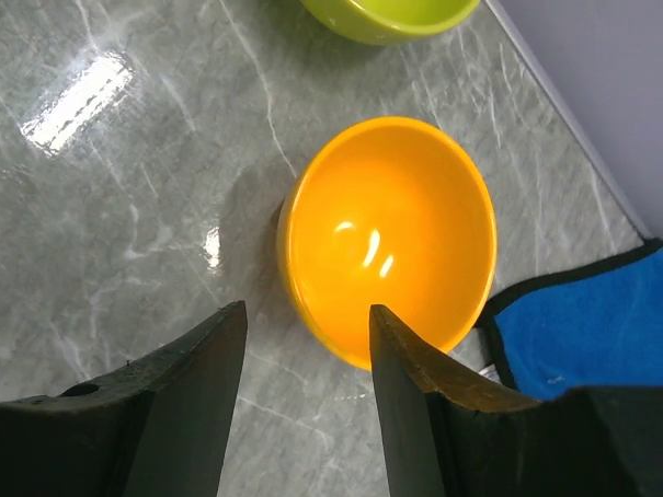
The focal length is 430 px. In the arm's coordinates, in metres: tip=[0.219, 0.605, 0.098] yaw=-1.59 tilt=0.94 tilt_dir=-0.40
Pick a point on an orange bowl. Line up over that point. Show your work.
Orange bowl: at (386, 223)
Where the gripper would land: (242, 293)
Gap right in the picture ≈ 0.070 m
Gap up in the picture ≈ 0.035 m
Picture right, in the arm's axes = (cos(yaw), sin(yaw)) = (cos(-1.59), sin(-1.59)) = (-0.019, -1.000)
Picture up, in the arm's axes = (-sin(yaw), cos(yaw)) = (1.000, -0.019)
Move = gap right × picture right + gap up × picture up = 0.070 × (-0.019, -1.000) + 0.035 × (1.000, -0.019) = (0.034, -0.071) m
New position = tip + move = (0.219, 0.605) + (0.034, -0.071) = (0.253, 0.534) m
Distance to move = √(0.034² + (-0.071)²) = 0.079 m
Lined up before moving (within 0.02 m)? 0.079 ≥ 0.02, so no
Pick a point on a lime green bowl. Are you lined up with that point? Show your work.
Lime green bowl: at (379, 22)
Where the gripper would land: (242, 293)
Gap right in the picture ≈ 0.041 m
Gap up in the picture ≈ 0.117 m
Picture right, in the arm's axes = (cos(yaw), sin(yaw)) = (cos(-1.59), sin(-1.59)) = (-0.019, -1.000)
Picture up, in the arm's axes = (-sin(yaw), cos(yaw)) = (1.000, -0.019)
Move = gap right × picture right + gap up × picture up = 0.041 × (-0.019, -1.000) + 0.117 × (1.000, -0.019) = (0.116, -0.043) m
New position = tip + move = (0.219, 0.605) + (0.116, -0.043) = (0.335, 0.562) m
Distance to move = √(0.116² + (-0.043)²) = 0.124 m
Lined up (within 0.02 m)? 0.124 ≥ 0.02, so no
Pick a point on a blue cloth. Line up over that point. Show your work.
Blue cloth: at (579, 327)
Where the gripper would land: (242, 293)
Gap right in the picture ≈ 0.263 m
Gap up in the picture ≈ -0.038 m
Picture right, in the arm's axes = (cos(yaw), sin(yaw)) = (cos(-1.59), sin(-1.59)) = (-0.019, -1.000)
Picture up, in the arm's axes = (-sin(yaw), cos(yaw)) = (1.000, -0.019)
Move = gap right × picture right + gap up × picture up = 0.263 × (-0.019, -1.000) + (-0.038) × (1.000, -0.019) = (-0.043, -0.262) m
New position = tip + move = (0.219, 0.605) + (-0.043, -0.262) = (0.176, 0.343) m
Distance to move = √((-0.043)² + (-0.262)²) = 0.266 m
Lined up before moving (within 0.02 m)? 0.266 ≥ 0.02, so no
